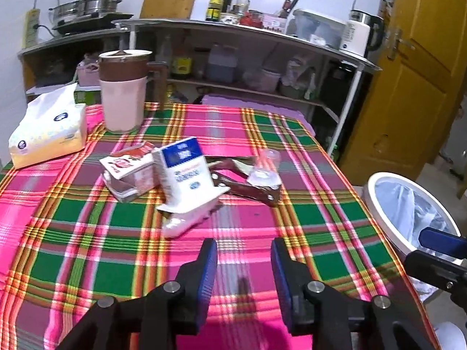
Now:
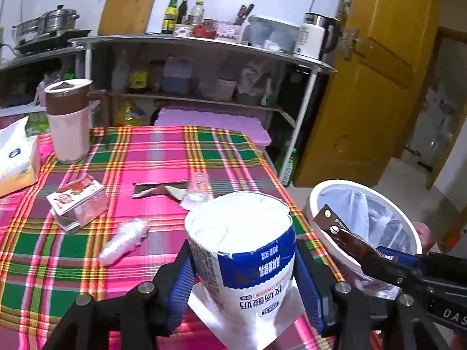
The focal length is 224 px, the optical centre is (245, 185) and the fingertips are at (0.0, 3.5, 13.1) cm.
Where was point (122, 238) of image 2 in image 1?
[191, 208]
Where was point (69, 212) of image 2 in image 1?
[128, 177]
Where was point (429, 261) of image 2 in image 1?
out of view
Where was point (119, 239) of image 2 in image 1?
[187, 209]
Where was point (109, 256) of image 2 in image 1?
[176, 227]
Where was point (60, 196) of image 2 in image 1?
[116, 160]
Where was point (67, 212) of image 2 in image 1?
[125, 176]
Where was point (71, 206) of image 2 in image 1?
[130, 171]
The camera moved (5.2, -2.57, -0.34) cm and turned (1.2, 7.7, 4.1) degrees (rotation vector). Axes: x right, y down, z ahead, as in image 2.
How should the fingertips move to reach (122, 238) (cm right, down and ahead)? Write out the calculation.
Same point in image 1: (191, 208)
Lens distortion: too large to triangulate
Depth ≈ 20.1 cm
Right of the camera ≈ -12.7 cm
Down from the camera ≈ 5.4 cm
Offset = (right, down, depth) − fingertips = (-12.7, 5.4, 20.1) − (0.0, 3.5, 13.1) = (-12.7, 1.9, 7.0) cm
Between the fingers? no
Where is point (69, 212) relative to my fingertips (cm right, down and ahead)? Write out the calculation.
Same point in image 1: (128, 177)
Lens distortion: too large to triangulate
Depth ≈ 19.6 cm
Right of the camera ≈ -20.2 cm
Down from the camera ≈ 3.1 cm
Offset = (right, down, depth) − fingertips = (-20.2, 3.1, 19.6) − (0.0, 3.5, 13.1) = (-20.2, -0.4, 6.5) cm
Between the fingers? no
